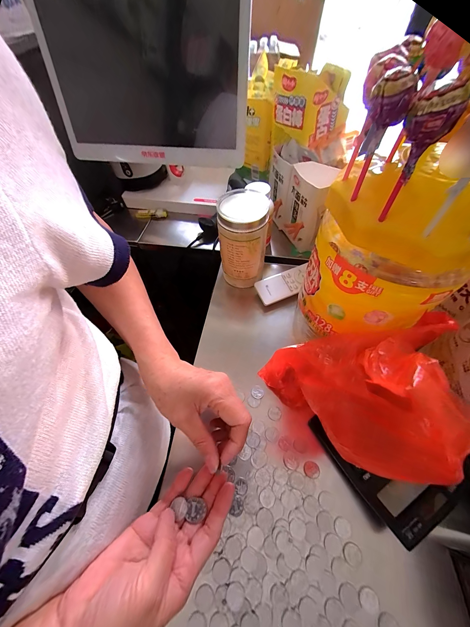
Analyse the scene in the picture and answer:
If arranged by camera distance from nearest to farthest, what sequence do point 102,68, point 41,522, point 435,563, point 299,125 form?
1. point 41,522
2. point 435,563
3. point 299,125
4. point 102,68

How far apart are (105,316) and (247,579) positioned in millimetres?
329

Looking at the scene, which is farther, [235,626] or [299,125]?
[299,125]

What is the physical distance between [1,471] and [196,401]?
0.129 meters

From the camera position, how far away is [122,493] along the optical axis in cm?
21.7

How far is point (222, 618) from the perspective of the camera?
223 millimetres

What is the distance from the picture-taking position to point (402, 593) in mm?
229

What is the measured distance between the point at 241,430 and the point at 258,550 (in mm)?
153

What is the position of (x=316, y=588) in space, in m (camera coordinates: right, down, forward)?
(0.081, 0.275, 0.232)

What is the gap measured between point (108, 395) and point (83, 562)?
127mm

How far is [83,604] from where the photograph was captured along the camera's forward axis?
0.167 meters

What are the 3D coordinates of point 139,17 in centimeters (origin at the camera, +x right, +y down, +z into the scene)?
(-42.0, -130.6, 102.3)

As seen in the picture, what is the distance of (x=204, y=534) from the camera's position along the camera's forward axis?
0.698ft

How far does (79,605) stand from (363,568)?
25.9 cm

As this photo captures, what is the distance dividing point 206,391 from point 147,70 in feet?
5.334

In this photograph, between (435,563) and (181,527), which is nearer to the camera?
(181,527)

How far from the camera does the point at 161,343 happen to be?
265mm

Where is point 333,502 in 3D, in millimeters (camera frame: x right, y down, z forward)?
(113, 217, 266)

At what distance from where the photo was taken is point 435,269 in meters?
0.170

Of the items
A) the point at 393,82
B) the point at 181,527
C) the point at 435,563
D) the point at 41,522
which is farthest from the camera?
the point at 435,563

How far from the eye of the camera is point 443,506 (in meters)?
0.236

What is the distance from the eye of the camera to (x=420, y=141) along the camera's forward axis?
0.124 meters

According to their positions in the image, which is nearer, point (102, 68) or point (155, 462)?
point (155, 462)
